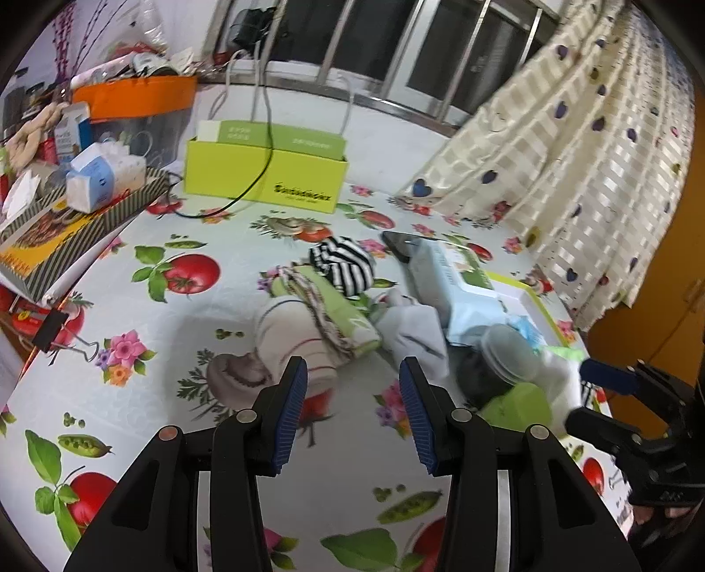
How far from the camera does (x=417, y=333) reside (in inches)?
8.57

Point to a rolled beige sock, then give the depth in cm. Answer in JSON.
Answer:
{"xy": [291, 335], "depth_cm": 18.4}

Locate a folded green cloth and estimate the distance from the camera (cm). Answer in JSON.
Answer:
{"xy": [339, 308], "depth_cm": 24.2}

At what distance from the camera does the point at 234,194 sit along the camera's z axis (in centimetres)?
40.3

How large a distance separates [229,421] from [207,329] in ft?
0.55

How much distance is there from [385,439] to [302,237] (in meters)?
0.28

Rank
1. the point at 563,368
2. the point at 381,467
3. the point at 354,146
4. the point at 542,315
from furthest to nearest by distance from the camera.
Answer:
the point at 354,146 → the point at 542,315 → the point at 563,368 → the point at 381,467

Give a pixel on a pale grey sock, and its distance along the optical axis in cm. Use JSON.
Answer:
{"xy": [410, 330], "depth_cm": 21.9}

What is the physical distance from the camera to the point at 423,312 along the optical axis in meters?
0.24

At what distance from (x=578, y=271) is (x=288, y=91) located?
1019 mm

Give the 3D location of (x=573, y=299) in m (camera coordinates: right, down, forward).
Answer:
(0.815, 0.014, 0.741)

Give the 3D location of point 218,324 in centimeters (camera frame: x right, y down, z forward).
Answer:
(-11.9, 2.6, 22.3)

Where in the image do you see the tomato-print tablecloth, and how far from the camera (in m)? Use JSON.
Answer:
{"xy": [176, 335], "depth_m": 0.199}

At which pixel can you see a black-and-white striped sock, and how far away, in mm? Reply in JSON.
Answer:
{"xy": [344, 264], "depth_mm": 261}

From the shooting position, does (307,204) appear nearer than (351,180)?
Yes

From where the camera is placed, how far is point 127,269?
225mm

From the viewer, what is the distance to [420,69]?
18.84 inches

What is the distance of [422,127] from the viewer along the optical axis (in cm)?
51.5

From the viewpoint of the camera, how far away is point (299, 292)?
0.23 meters

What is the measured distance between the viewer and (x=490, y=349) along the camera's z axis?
21.7cm

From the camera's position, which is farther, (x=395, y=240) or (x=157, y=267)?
(x=395, y=240)

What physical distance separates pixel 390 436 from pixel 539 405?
5.17 inches
